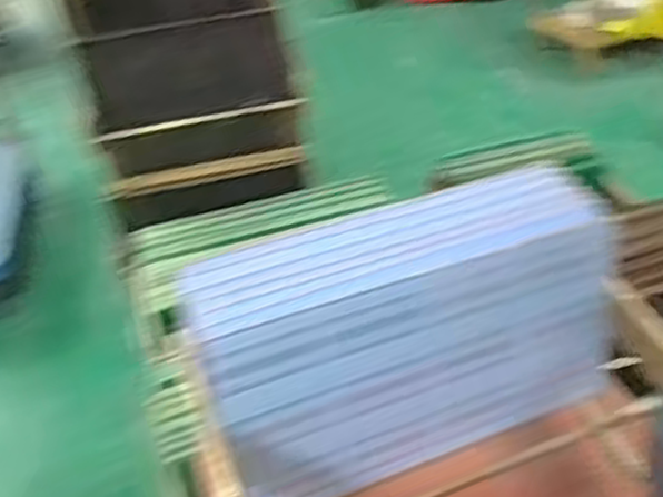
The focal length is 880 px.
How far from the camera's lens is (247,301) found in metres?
1.26

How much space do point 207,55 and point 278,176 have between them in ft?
1.47

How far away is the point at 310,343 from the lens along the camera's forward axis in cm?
125.0

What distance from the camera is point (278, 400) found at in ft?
4.04

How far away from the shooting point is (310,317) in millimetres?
1261

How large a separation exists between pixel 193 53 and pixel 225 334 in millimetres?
1244

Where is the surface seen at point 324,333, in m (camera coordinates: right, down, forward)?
(-0.006, 0.118, 1.253)

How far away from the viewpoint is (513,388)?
131.4cm

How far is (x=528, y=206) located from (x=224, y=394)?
1.661 ft

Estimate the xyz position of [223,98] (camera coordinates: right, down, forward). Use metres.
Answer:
(-0.272, -0.390, 2.347)

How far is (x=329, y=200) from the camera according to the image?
247.2 cm

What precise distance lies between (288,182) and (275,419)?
4.816ft

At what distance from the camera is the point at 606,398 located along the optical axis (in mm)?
1313

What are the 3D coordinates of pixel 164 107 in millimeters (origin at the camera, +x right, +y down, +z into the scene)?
(-417, -362, 2339)

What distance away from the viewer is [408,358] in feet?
4.22

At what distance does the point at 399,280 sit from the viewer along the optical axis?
1.28 meters

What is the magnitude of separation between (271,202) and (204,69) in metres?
0.43

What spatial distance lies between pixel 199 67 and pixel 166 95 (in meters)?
0.11
